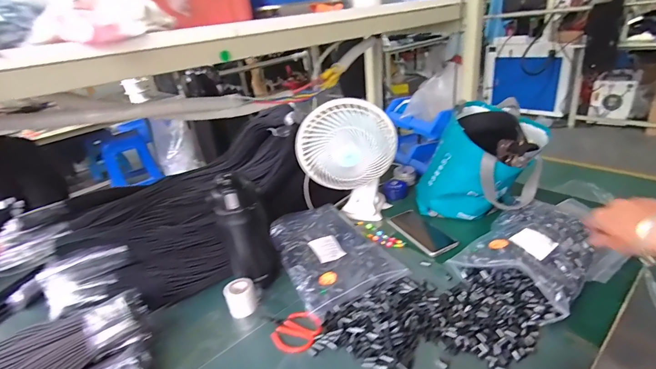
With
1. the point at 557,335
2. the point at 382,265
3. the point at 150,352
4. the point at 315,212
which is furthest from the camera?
the point at 315,212

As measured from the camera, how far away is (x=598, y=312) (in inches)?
22.11

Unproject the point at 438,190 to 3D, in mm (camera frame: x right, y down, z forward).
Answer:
(260, 13, 819)

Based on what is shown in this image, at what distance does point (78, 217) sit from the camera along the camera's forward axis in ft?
2.304

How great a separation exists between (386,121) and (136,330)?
0.596m

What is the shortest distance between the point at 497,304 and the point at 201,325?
1.671 ft

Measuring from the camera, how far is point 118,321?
21.62 inches

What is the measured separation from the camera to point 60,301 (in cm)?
67.1

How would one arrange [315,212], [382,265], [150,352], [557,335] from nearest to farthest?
1. [557,335]
2. [150,352]
3. [382,265]
4. [315,212]

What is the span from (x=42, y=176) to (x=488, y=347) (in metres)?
1.156

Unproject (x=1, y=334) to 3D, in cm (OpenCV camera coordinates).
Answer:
(-63.4, 29.2, 67.6)

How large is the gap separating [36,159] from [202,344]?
772mm

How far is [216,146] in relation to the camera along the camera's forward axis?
232.9cm

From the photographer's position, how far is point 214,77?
2242mm

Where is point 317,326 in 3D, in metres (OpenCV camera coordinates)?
(-0.018, 0.239, 0.589)

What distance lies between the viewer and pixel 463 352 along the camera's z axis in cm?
51.6

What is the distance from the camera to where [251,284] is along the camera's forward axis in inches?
25.47

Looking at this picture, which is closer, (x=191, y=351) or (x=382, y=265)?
(x=191, y=351)

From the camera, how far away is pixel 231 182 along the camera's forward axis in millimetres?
615

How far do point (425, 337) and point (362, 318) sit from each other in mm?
102

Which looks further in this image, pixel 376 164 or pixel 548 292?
pixel 376 164

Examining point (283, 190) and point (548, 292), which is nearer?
point (548, 292)

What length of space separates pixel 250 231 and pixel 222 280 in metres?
0.139
